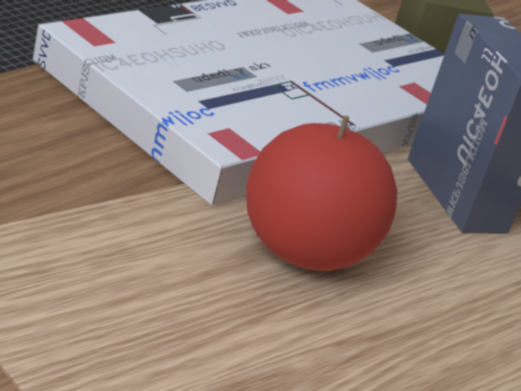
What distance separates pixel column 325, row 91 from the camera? 64.0cm
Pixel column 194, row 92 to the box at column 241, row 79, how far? 3.5cm
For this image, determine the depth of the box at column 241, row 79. 62.8cm
